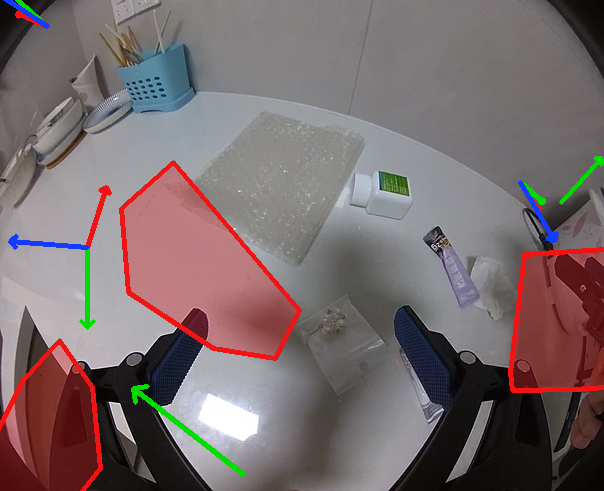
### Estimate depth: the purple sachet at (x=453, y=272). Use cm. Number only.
22.8

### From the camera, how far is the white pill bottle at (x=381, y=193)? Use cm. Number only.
22.8

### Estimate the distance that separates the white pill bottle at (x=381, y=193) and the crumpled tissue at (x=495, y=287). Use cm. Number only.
19.1

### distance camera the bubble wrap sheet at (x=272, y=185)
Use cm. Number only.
27.3

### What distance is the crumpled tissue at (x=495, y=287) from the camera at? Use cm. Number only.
21.0

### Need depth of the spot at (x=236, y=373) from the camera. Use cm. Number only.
18.5

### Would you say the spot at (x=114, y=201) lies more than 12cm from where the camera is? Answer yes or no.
yes

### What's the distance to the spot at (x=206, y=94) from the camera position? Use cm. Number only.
37.7

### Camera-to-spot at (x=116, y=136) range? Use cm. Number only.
33.1

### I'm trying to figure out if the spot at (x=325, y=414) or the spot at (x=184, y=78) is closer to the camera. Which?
spot at (x=325, y=414)

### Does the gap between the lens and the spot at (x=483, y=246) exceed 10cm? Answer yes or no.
yes

